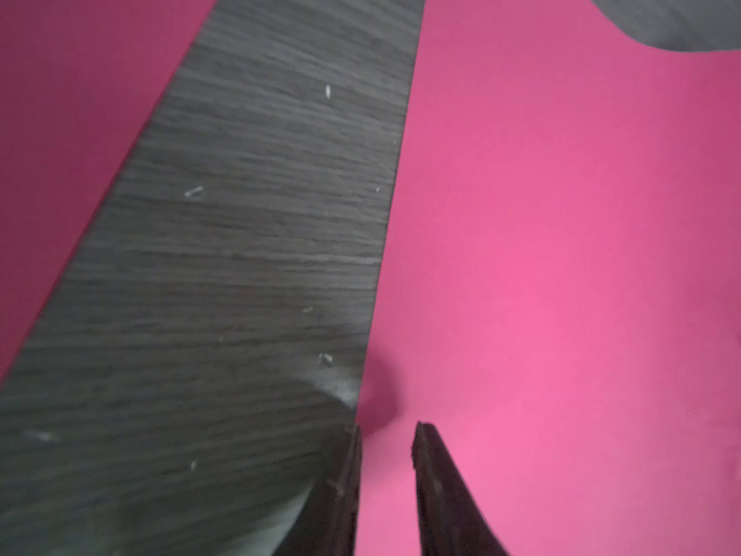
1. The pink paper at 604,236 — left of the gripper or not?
No
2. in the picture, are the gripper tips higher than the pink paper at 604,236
No
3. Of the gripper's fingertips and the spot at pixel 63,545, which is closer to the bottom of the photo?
The spot at pixel 63,545
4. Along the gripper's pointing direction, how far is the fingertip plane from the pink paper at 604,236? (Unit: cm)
About 5.6 cm
